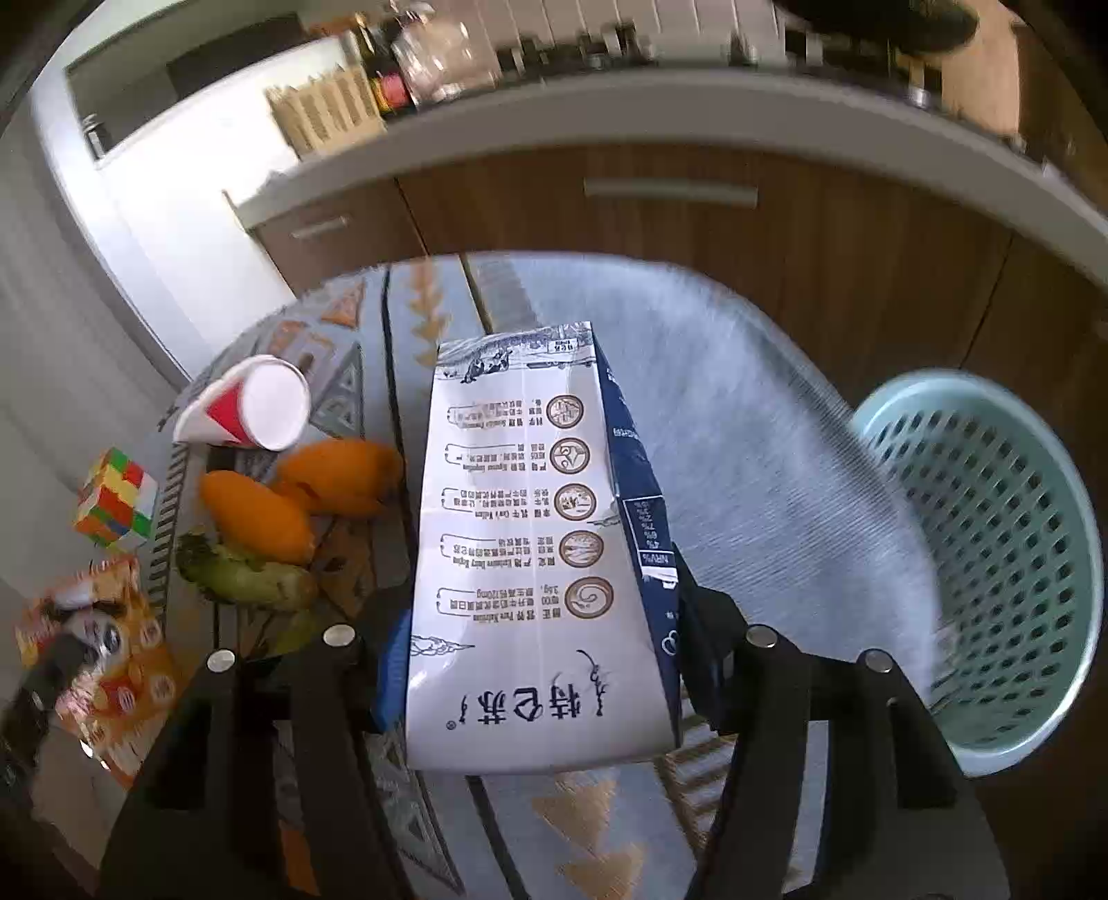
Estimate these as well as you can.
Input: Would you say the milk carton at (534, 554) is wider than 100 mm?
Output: Nope.
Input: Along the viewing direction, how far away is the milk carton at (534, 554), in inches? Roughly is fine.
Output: Approx. 4 in.
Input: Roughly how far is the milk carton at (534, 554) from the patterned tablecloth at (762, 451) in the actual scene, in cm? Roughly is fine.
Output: Approx. 11 cm.
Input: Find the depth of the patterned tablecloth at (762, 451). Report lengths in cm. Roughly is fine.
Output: Approx. 16 cm.
